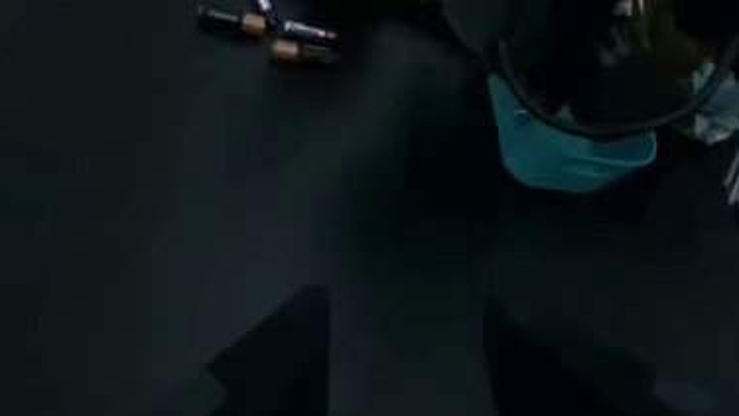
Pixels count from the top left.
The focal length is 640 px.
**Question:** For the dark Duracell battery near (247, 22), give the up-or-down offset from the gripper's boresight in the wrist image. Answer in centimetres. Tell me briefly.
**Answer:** Estimate: 1.9 cm up.

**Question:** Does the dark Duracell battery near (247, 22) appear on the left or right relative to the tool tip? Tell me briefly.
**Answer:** Left, that's it.

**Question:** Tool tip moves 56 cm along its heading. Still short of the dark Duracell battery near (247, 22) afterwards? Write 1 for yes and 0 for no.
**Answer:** 0

